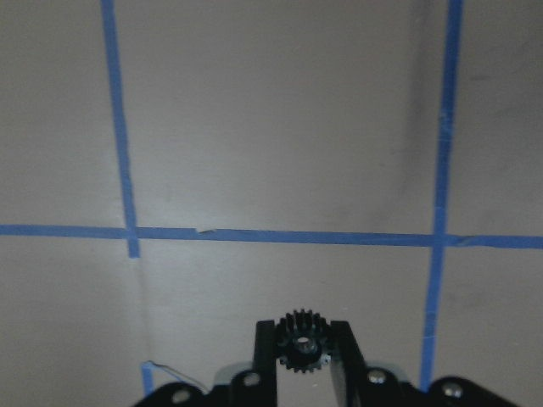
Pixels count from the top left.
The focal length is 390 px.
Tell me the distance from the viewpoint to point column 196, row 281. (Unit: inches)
13.3 in

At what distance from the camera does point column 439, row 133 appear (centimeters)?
28.7 cm

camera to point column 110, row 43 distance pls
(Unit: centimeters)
29.2 cm

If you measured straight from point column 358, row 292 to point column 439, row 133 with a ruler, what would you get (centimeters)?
14.1 cm

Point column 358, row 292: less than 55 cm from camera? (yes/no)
Yes

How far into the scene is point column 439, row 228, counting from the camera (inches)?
12.0 in

